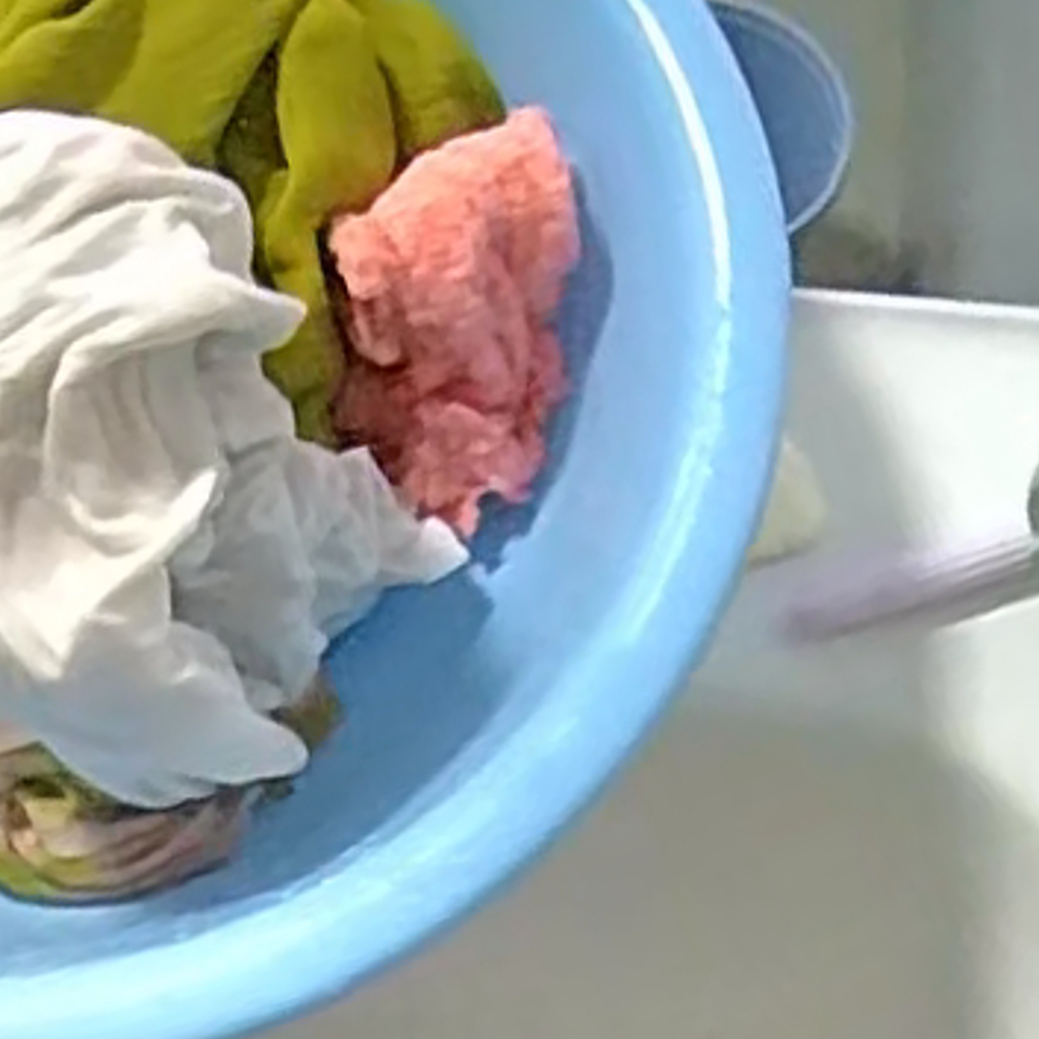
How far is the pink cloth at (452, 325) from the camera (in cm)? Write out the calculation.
Endpoints: (463, 133), (463, 540)
True span: about 10.2 cm
Span in the image = 540 - 133 = 407 px
Focal length: about 1800 px
Depth = focal length * true span / span in the image = 1800 * 10.2 / 407 = 45.1 cm
